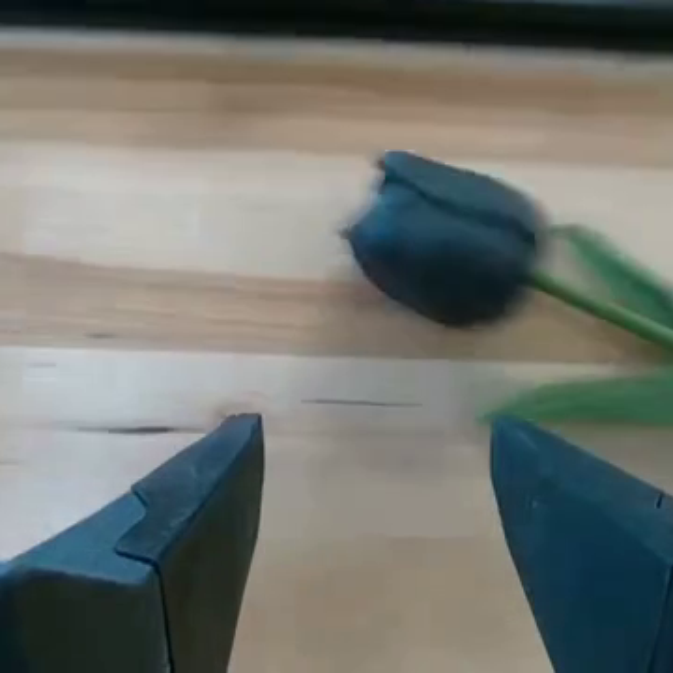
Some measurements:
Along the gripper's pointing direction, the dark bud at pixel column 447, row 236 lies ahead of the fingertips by 4.7cm.
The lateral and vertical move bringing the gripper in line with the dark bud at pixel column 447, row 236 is 1.8cm to the right and 3.0cm up.
